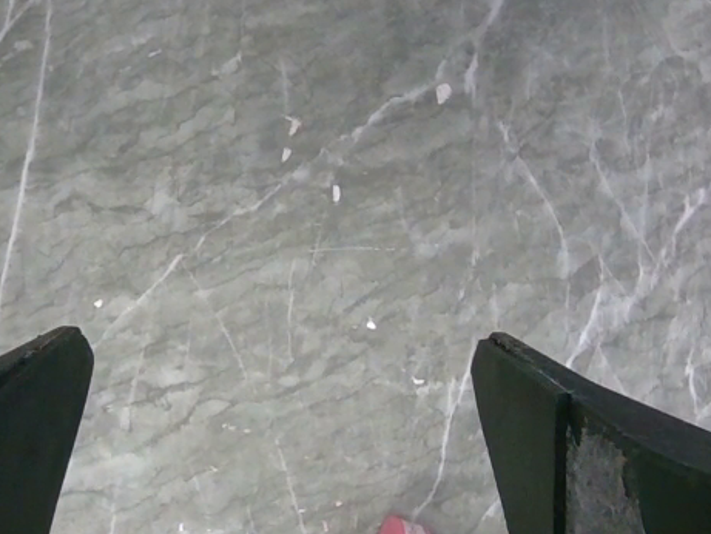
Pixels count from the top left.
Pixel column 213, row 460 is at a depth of 32.0 cm.
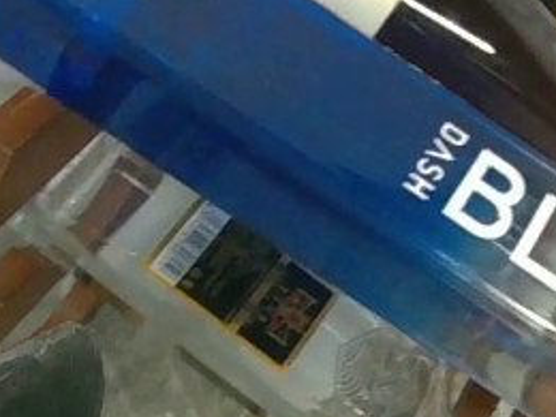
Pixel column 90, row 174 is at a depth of 39.0 cm.
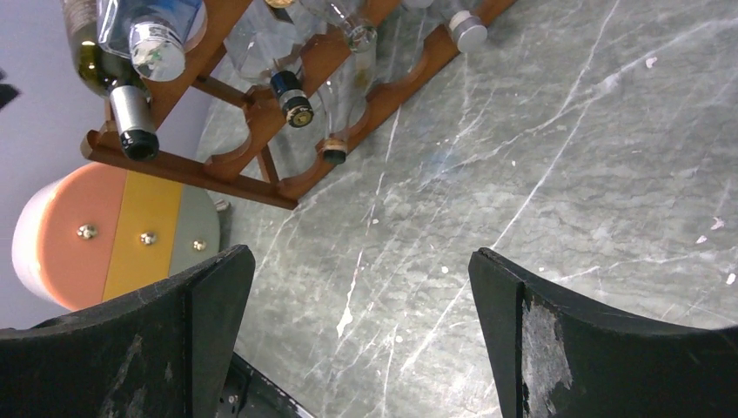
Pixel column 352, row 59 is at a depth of 47.4 cm.
